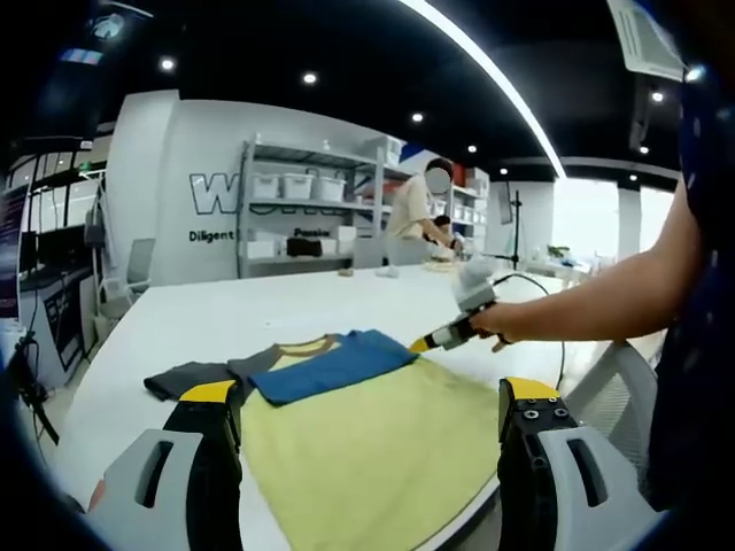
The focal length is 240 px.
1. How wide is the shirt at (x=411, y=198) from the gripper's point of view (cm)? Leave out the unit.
26.6
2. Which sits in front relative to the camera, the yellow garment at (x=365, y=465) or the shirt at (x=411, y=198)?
yellow garment
